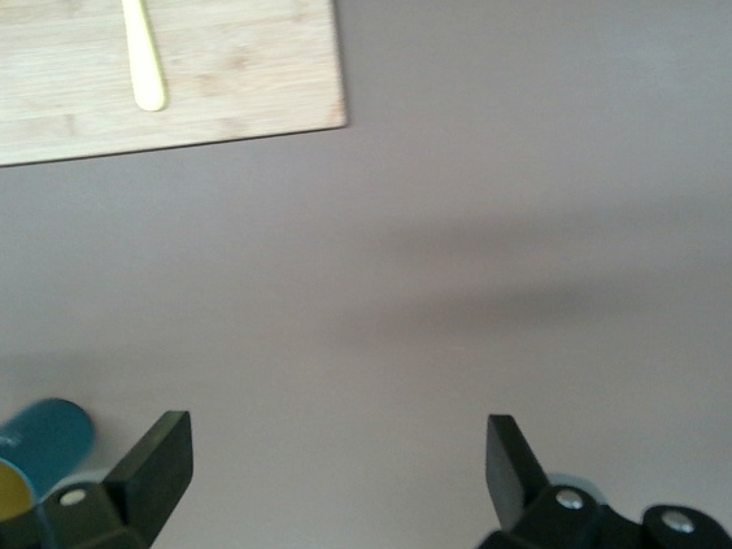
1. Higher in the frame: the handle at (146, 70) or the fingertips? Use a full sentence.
In the frame, the handle at (146, 70) appears higher than the fingertips.
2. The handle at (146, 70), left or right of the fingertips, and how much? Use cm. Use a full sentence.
Relative to the jaws, the side-to-side position of the handle at (146, 70) is 18.3 cm to the left.
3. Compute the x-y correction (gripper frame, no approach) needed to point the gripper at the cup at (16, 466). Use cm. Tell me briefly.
Move 27.6 cm to the left and 14.6 cm down.
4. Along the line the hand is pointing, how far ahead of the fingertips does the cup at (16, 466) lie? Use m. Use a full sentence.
The approach depth from the fingertips to the cup at (16, 466) is about 0.220 m.
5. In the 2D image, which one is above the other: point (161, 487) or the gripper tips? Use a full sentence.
The gripper tips appear above point (161, 487) in the 2D image.
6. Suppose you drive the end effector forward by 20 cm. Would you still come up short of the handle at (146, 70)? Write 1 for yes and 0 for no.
1
